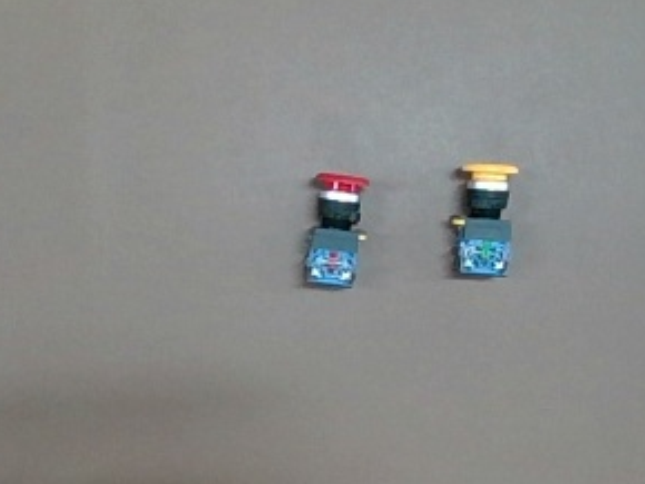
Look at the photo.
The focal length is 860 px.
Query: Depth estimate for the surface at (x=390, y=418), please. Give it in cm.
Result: It's roughly 63.4 centimetres from the lens.
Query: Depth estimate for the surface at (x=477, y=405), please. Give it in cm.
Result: It's roughly 63.7 centimetres from the lens.
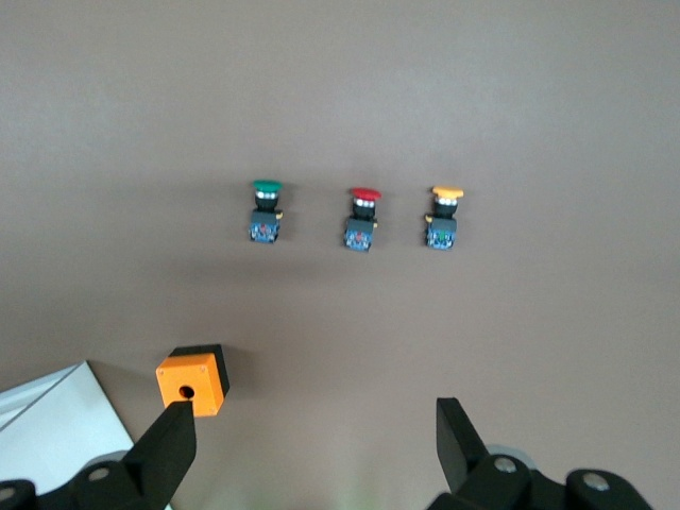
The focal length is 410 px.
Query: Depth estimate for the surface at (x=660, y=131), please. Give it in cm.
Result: It's roughly 50.7 centimetres from the lens.
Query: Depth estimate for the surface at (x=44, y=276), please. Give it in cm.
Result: It's roughly 58.5 centimetres from the lens.
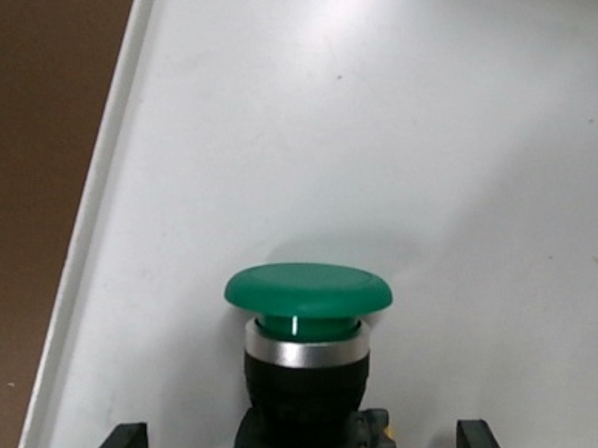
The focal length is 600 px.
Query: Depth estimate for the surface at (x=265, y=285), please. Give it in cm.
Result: It's roughly 13.8 centimetres from the lens.
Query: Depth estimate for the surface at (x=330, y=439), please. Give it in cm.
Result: It's roughly 13.6 centimetres from the lens.
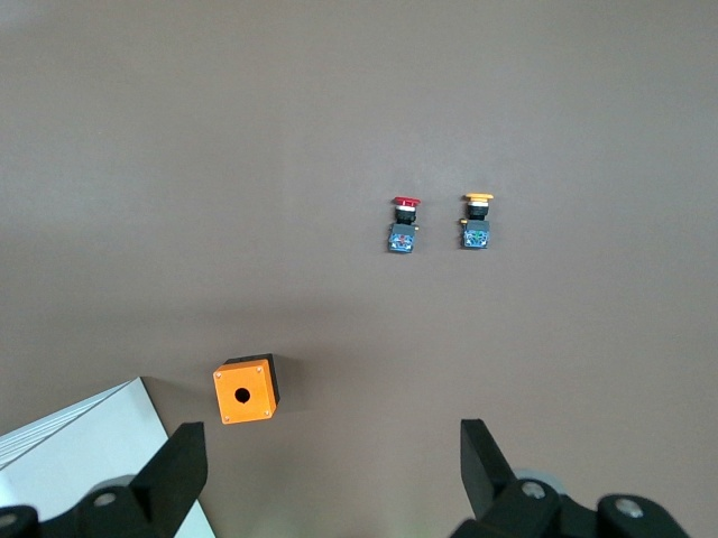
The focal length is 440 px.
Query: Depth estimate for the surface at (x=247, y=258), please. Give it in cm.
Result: It's roughly 65.1 centimetres from the lens.
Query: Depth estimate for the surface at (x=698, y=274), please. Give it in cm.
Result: It's roughly 64.1 centimetres from the lens.
